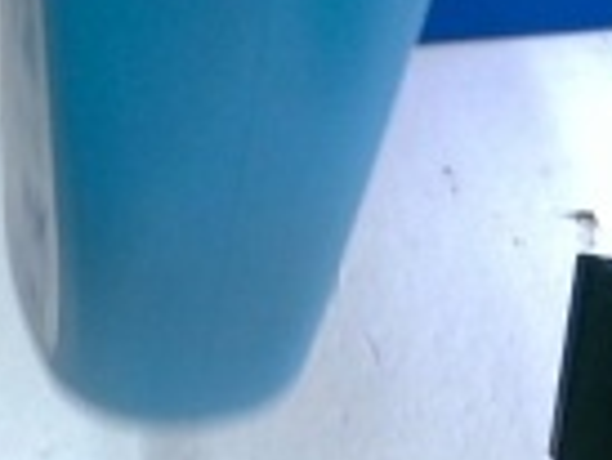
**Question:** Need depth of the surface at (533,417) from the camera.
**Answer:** around 0.271 meters

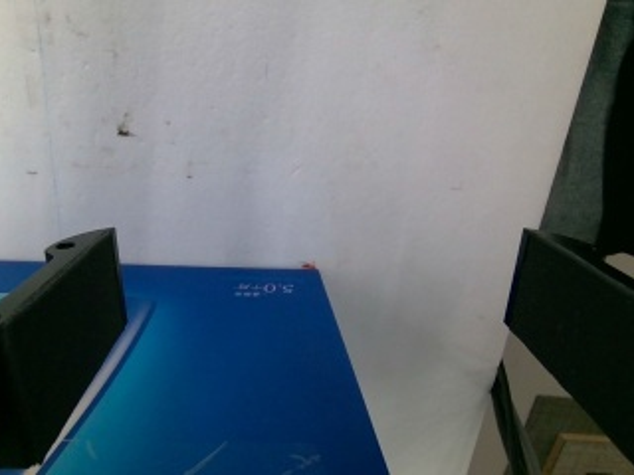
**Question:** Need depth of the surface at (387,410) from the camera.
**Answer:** around 0.326 meters

